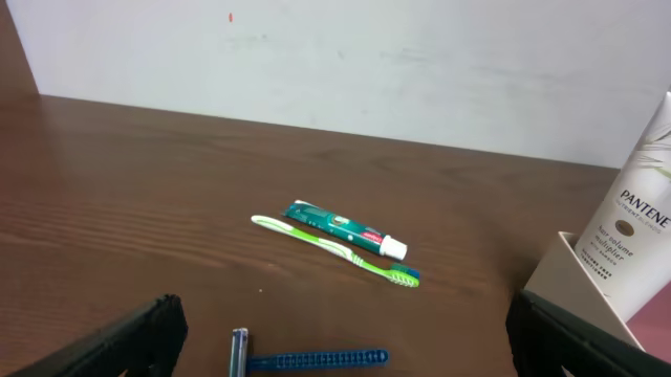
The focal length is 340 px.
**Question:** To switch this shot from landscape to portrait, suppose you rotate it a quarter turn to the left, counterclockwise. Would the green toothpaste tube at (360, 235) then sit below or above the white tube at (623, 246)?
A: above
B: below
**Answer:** B

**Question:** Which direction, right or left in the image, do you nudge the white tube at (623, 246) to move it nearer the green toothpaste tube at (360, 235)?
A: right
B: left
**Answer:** B

